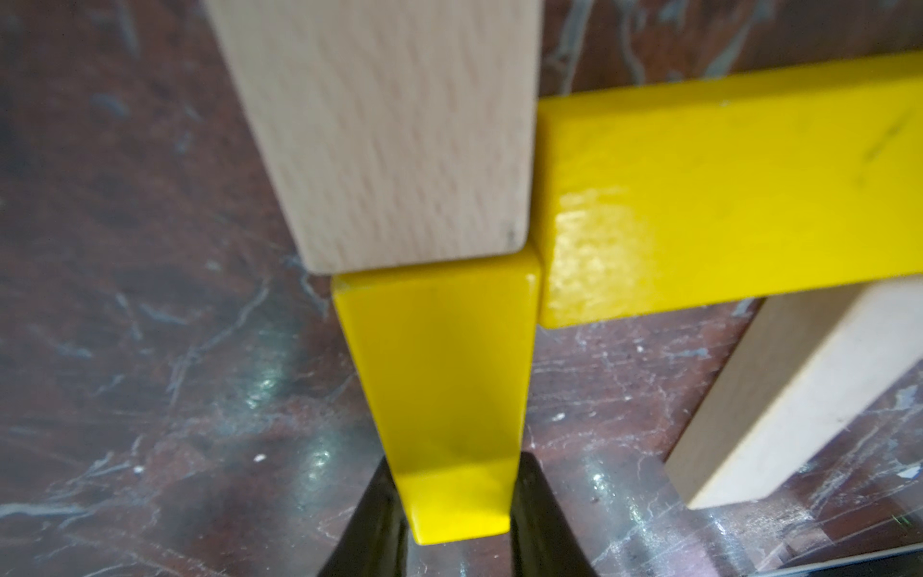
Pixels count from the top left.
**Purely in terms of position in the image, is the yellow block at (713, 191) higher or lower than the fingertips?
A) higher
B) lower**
A) higher

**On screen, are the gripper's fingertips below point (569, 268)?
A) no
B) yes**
B) yes

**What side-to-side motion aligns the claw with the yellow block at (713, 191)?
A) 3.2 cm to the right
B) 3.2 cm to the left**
A) 3.2 cm to the right

